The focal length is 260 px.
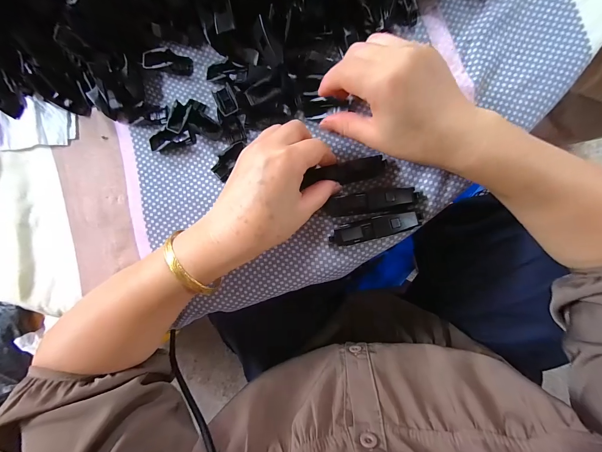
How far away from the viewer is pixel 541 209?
213 mm

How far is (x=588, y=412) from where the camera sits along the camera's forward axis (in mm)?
192

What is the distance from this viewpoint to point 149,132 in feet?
0.88

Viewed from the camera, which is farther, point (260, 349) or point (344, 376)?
point (260, 349)

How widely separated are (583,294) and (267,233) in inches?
10.21

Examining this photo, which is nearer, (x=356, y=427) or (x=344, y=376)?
(x=356, y=427)

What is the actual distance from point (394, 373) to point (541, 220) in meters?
0.18

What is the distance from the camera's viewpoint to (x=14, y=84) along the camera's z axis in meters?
0.26

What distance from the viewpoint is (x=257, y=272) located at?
0.25 metres

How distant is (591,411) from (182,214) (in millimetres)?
360

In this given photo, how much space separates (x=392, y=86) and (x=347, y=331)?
0.33 meters

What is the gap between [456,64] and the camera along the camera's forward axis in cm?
23.5

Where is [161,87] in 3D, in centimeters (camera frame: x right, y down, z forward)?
(-14.0, -13.9, 26.7)

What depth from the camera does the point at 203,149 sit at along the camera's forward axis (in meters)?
0.26

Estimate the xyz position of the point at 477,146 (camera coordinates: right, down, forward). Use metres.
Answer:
(0.125, -0.057, 0.188)

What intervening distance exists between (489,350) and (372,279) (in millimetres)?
570

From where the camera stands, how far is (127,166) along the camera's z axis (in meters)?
0.26

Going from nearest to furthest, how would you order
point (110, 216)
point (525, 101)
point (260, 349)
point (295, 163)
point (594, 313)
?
point (295, 163) < point (594, 313) < point (525, 101) < point (110, 216) < point (260, 349)

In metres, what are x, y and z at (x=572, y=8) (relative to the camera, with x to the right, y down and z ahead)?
(0.236, -0.189, 0.231)

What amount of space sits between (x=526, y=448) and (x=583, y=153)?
49.75 inches

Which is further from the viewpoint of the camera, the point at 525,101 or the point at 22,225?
the point at 22,225

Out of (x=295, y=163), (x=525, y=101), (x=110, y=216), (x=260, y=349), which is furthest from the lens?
(x=260, y=349)

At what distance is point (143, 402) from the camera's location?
0.21 m
